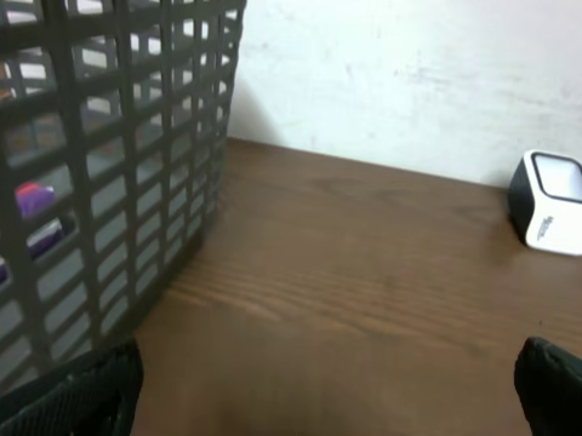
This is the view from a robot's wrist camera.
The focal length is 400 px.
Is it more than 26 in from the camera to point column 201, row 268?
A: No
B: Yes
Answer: A: No
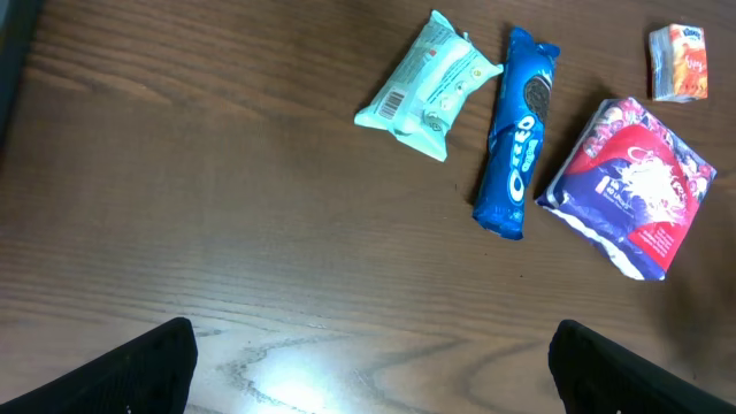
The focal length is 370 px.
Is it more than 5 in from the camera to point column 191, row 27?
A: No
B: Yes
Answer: B: Yes
